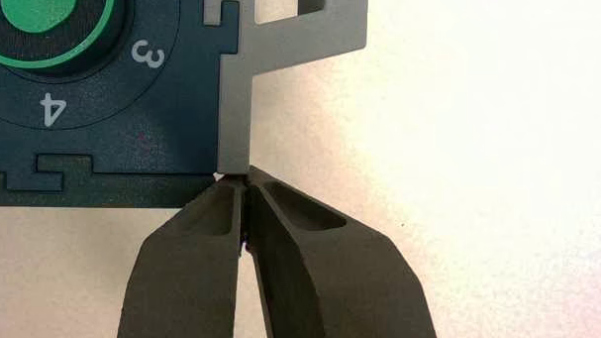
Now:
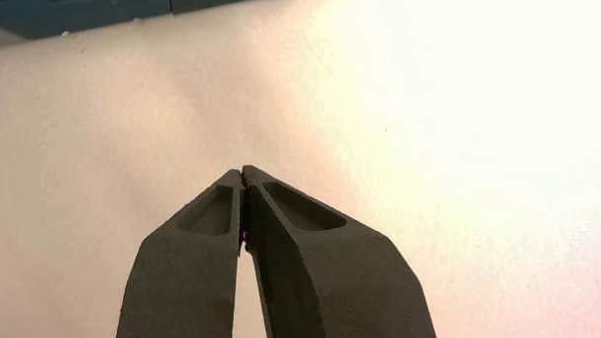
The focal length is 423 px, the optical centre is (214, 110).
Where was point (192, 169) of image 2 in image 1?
hidden
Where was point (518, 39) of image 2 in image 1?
[597, 94]
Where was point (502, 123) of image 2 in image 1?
[577, 215]
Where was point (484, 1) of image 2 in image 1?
[549, 42]
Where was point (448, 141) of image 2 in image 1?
[501, 244]
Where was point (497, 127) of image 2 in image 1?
[570, 220]
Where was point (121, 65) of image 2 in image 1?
hidden
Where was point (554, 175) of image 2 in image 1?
out of view
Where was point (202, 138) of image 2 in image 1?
hidden
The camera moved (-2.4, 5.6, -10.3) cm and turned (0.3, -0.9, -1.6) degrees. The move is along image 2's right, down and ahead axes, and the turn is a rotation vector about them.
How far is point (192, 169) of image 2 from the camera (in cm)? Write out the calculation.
In image 1: hidden, so can't triangulate
Estimated depth ≈ 31.7 cm
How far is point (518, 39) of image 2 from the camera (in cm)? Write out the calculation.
In image 1: (597, 94)
Lens distortion: small
Corrected for the turn = (597, 94) rotated by (-0.3, 0.9, 1.6) degrees = (609, 107)
Disparity in x = 609 − 518 = 91 px
Pixels from centre = 609 − 214 = 395 px
Depth = (focal length × move right − pixels from centre × move ahead) ÷ disparity = (423 × (-2.4) − 395 × (-10.3)) ÷ 91 = (-1015.2 − (-4068.5)) ÷ 91 = 3053.3 ÷ 91 = 33.6 cm
